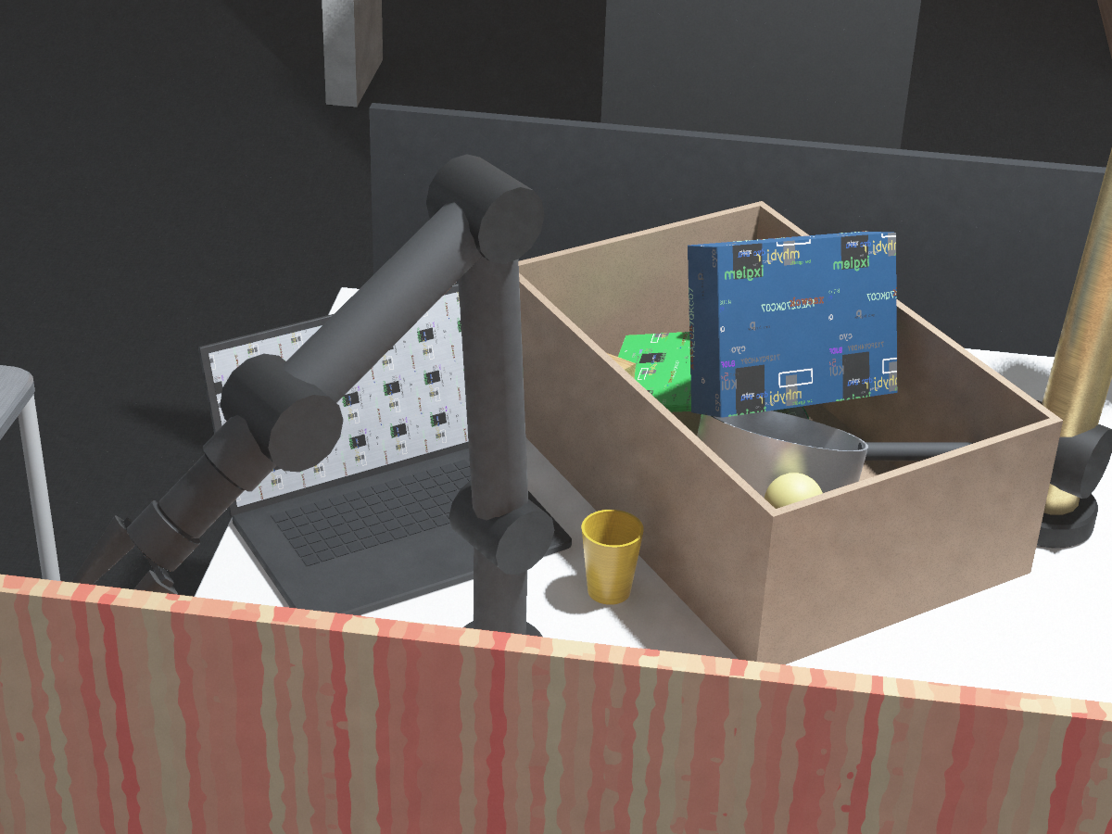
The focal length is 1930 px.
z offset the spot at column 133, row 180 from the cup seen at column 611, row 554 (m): 2.32
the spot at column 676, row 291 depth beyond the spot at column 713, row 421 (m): 0.37
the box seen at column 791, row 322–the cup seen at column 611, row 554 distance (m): 0.35
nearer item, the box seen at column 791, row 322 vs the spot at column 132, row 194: box seen at column 791, row 322
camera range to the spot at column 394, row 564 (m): 2.27
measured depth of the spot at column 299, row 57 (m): 5.12
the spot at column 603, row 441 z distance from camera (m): 2.32
